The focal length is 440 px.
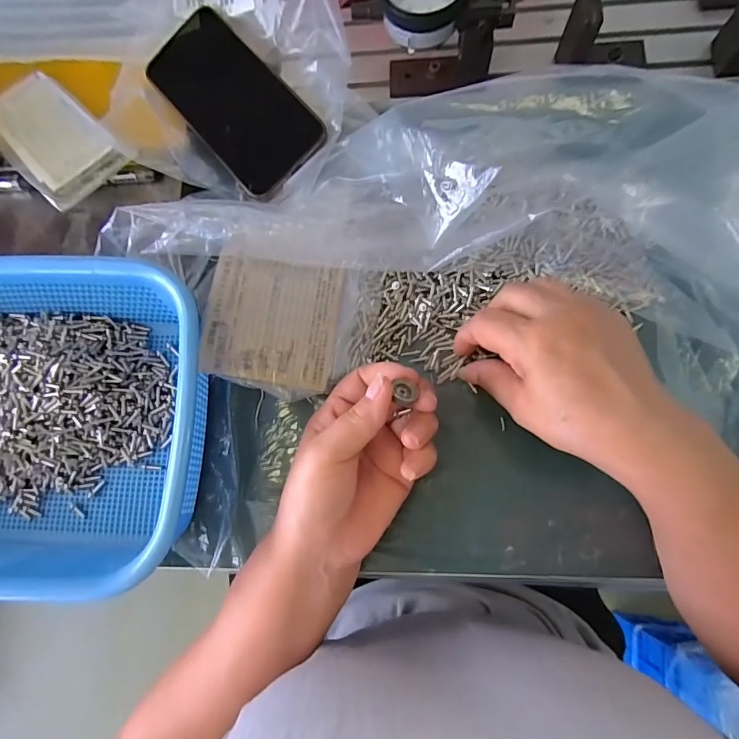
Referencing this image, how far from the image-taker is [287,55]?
369mm

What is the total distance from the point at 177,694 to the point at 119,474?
157mm

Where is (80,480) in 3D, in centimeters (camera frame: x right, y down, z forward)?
(-21.6, 8.4, 31.2)

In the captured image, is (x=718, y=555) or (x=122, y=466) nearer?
(x=718, y=555)

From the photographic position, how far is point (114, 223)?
295mm

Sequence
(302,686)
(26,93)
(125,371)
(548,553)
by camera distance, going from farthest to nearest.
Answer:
(26,93) > (125,371) > (548,553) > (302,686)

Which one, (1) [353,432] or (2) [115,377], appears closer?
(1) [353,432]

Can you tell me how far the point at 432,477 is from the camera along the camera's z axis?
0.31 meters

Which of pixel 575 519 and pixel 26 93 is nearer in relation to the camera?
pixel 575 519

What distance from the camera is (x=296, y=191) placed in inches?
13.34

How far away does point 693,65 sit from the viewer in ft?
1.18

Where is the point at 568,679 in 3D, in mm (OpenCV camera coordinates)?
(100, 157, 212)

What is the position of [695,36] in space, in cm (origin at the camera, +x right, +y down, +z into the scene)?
(24.4, -24.7, 35.8)

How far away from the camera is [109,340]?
0.33 metres

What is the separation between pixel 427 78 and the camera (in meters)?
0.35

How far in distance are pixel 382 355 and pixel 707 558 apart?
0.23 meters

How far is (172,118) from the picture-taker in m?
0.36

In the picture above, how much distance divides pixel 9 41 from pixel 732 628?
2.333 ft

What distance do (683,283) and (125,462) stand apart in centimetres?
42.2

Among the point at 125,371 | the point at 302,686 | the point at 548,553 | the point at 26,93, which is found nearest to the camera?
the point at 302,686

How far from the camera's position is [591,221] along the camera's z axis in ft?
1.11

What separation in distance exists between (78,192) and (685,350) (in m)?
0.46

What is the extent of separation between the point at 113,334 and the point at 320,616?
0.26m
